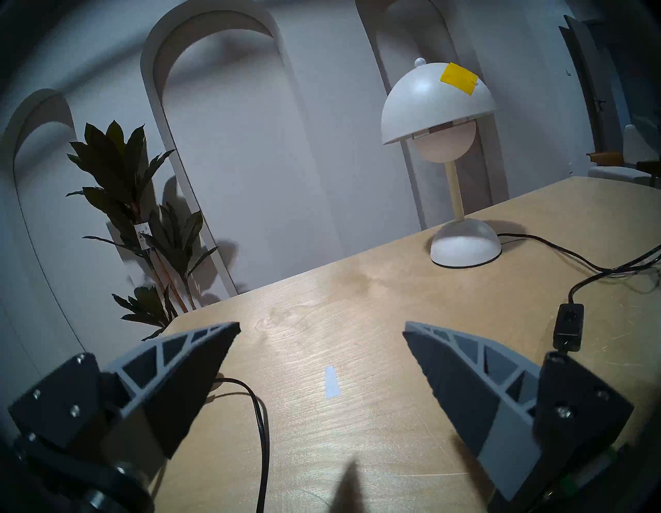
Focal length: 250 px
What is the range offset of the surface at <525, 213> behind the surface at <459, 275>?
Estimated 12.8 centimetres.

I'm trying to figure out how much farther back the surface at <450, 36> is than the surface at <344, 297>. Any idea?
My estimate is 128.3 centimetres.

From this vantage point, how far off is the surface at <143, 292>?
120.2 centimetres from the camera.

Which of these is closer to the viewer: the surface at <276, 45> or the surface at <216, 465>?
The surface at <216, 465> is in front.

